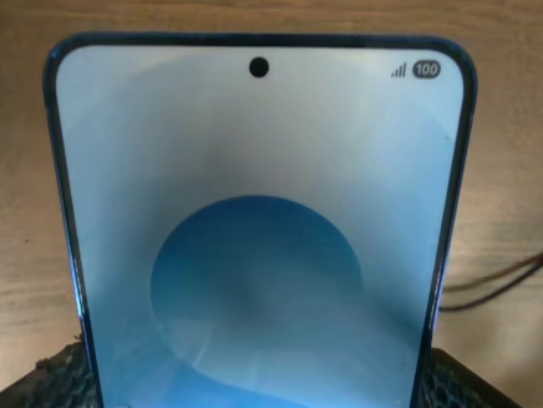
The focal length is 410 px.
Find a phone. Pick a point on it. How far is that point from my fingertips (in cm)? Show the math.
Where the fingertips would meet: at (261, 369), depth ≈ 9.5 cm
Phone: at (260, 149), depth ≈ 7.6 cm
Forward = object depth - fingertip depth = 7.6 - 9.5 = -1.9 cm
Right of the fingertips ≈ 0.0 cm
Down from the fingertips ≈ -4.8 cm
Straight-line distance = √(forward² + right² + down²) = √((-1.9)² + 0.0² + (-4.8)²) = 5.2 cm
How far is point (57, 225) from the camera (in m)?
0.226
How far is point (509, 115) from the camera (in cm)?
24.6
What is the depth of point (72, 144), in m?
0.076
